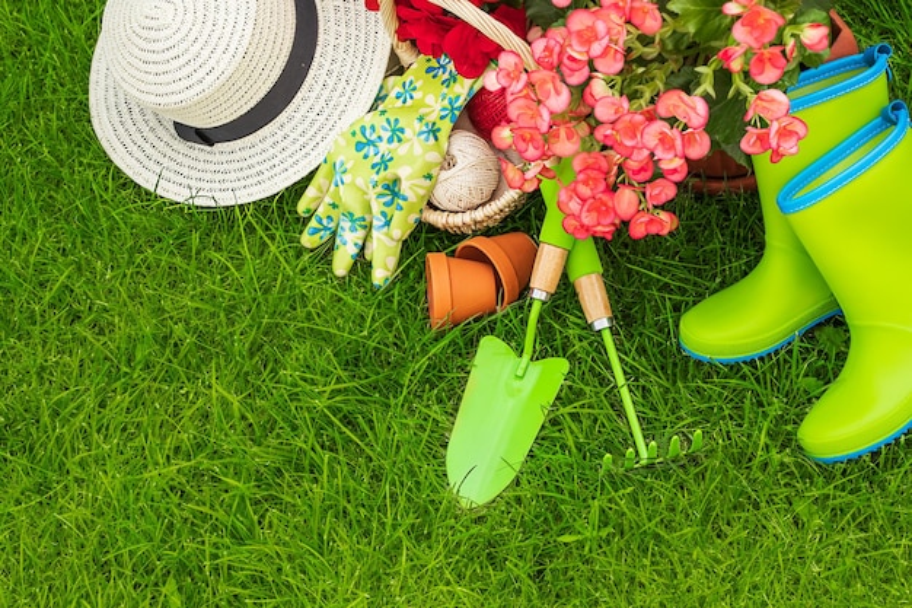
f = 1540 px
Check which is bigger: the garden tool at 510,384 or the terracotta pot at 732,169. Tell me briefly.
Probably the garden tool.
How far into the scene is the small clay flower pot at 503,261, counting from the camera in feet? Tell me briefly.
It's 4.6 ft away.
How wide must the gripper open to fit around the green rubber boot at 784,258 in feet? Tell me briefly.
roughly 0.4 ft
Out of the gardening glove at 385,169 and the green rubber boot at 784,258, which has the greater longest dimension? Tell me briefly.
The green rubber boot is larger.
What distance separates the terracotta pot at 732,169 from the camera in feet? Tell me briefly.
Roughly 4.6 ft from the viewpoint.
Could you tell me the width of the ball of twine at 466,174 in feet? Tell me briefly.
0.2 ft or so.
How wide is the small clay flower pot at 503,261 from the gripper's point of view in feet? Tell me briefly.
0.2 ft wide.
